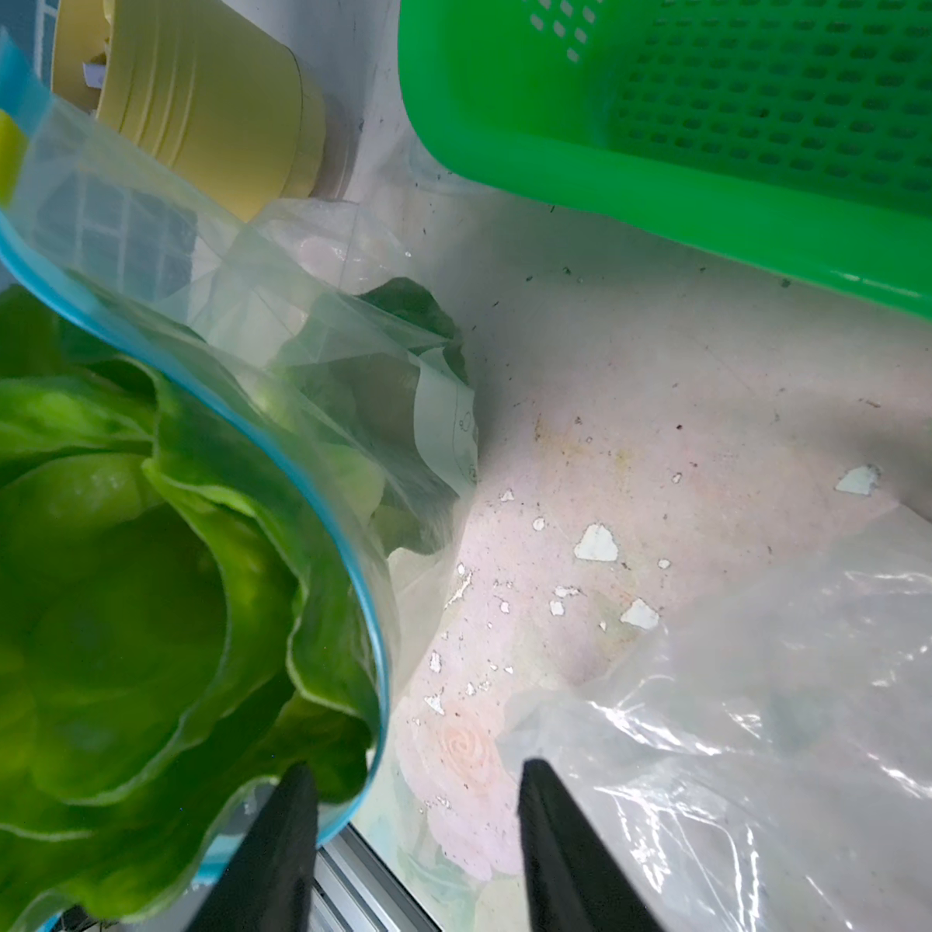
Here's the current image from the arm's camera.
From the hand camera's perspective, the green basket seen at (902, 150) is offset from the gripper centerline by 103 mm up.
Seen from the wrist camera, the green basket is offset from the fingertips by 164 mm to the right.
